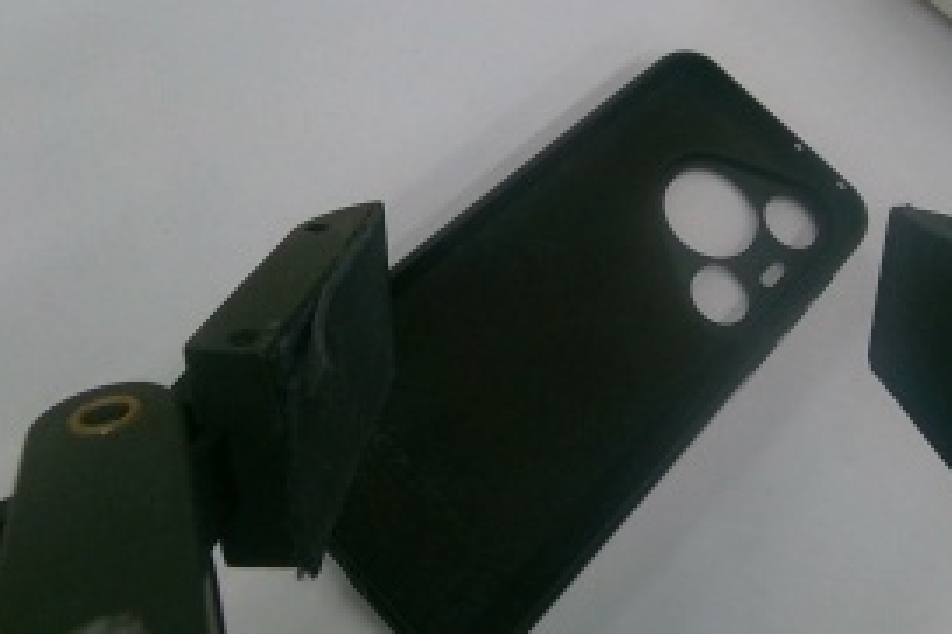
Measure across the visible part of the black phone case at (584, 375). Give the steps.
Real span ≈ 8.0 cm
Opposite edges: (432, 243), (675, 454)
Span in pixels = √((675 - 432)² + (454 - 243)²) = 322 px
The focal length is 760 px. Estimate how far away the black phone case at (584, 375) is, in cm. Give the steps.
Distance from the camera = focal length × real span / span in pixels = 760 × 8.0 / 322 = 18.9 cm
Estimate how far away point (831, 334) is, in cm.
21.4
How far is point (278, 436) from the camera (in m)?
0.070
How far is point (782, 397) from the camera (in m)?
0.203
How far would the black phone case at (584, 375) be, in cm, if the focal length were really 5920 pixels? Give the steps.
Distance from the camera = focal length × real span / span in pixels = 5920 × 8.0 / 322 = 147.1 cm
